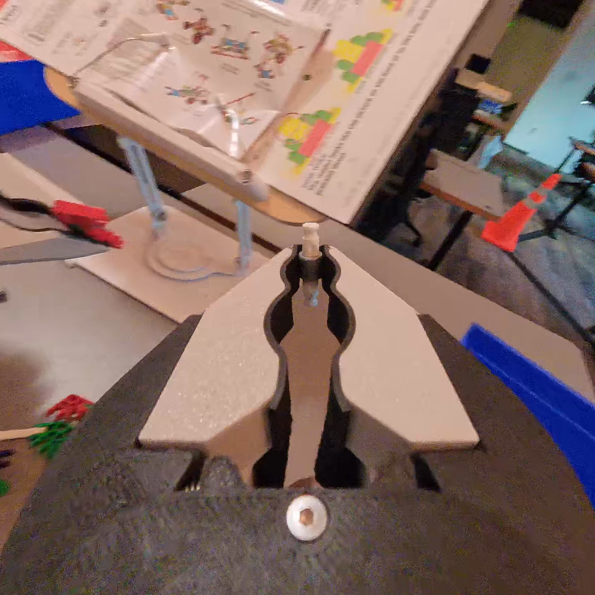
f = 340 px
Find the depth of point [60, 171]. Point [60, 171] sits about 511 mm away.
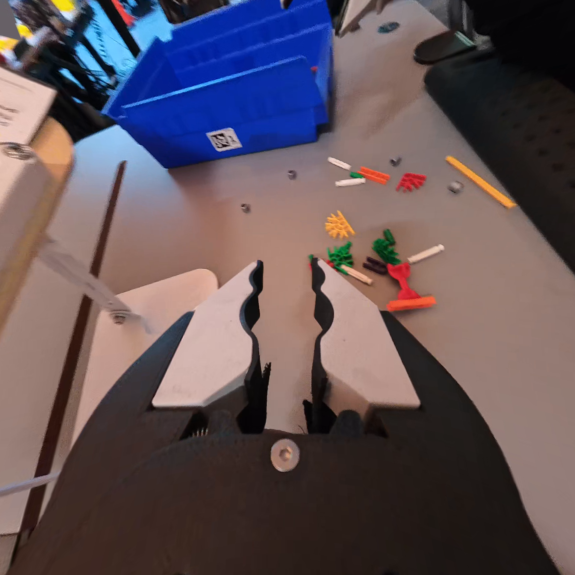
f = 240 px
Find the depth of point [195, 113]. Point [195, 113] sits about 313 mm away.
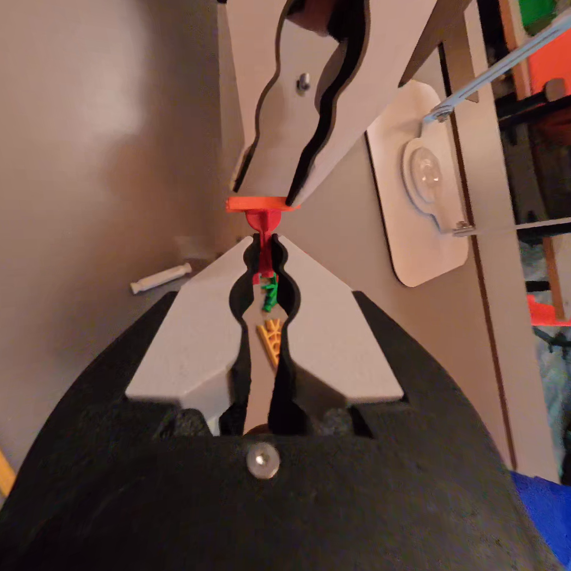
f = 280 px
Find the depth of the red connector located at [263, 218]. The red connector located at [263, 218] sits about 140 mm away.
